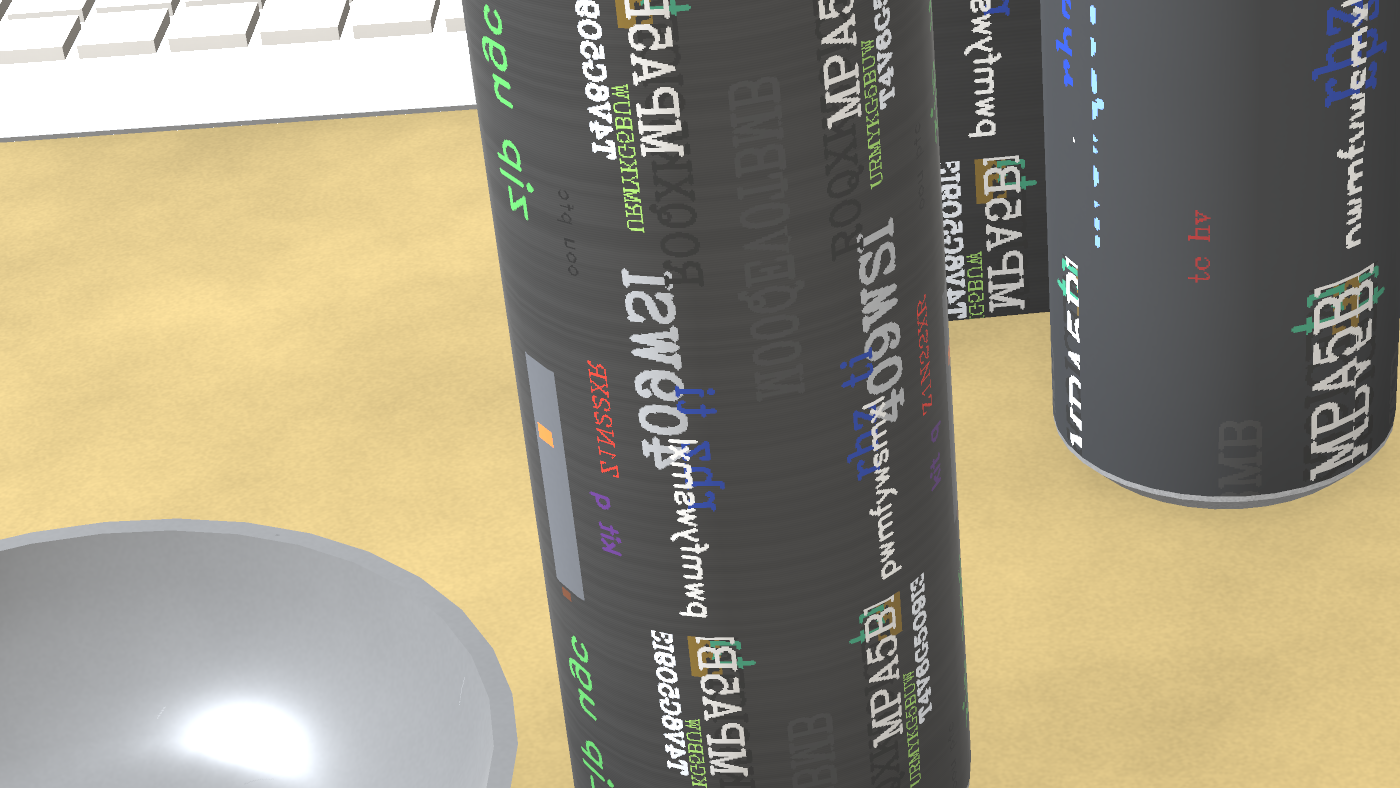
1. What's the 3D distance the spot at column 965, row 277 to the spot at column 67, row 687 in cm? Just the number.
17.0
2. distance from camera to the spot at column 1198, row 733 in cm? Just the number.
39.0
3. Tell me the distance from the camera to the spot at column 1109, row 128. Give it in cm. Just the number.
40.7
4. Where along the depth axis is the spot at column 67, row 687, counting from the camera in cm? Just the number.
40.2
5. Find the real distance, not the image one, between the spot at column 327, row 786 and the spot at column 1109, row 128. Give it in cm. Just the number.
14.3
